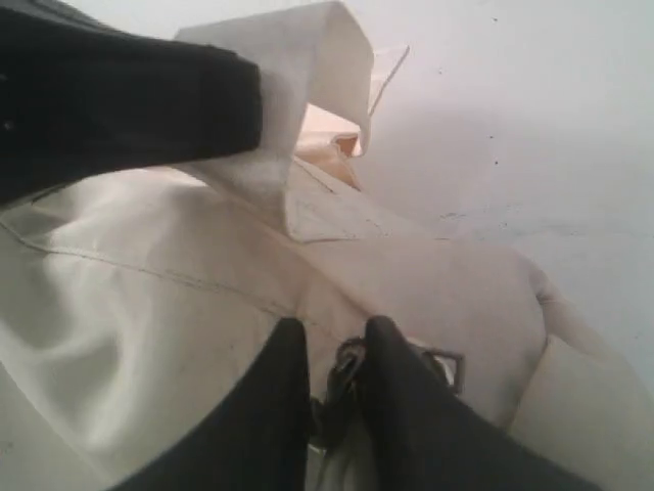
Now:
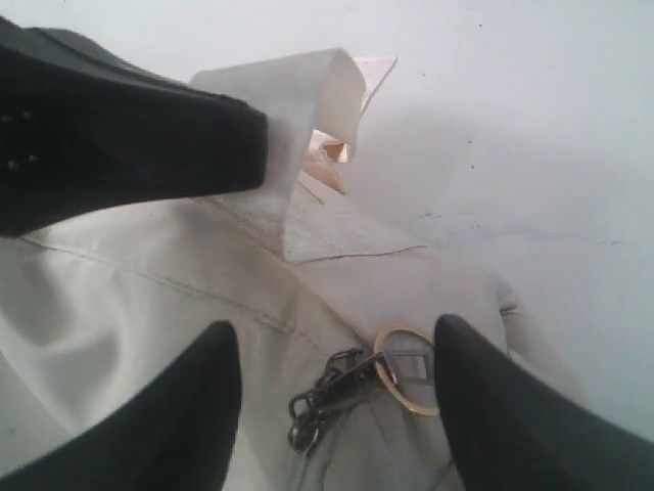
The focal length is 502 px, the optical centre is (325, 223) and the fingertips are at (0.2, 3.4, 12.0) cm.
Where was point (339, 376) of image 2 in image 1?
[357, 363]
